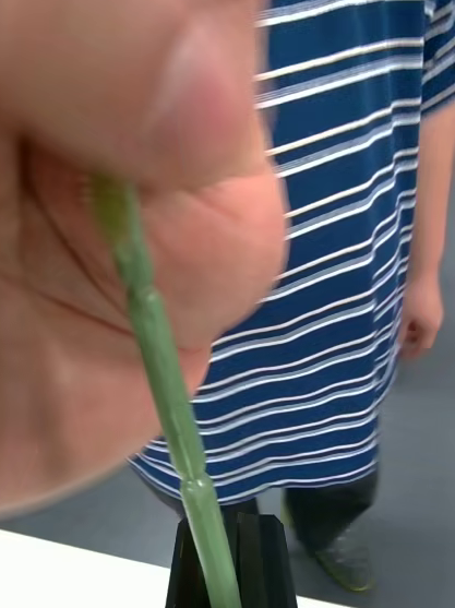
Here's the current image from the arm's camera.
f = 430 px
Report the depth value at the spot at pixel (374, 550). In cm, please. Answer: About 108.0 cm
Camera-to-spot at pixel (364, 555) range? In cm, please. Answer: About 107.3 cm
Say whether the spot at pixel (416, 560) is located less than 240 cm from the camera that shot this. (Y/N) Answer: Y
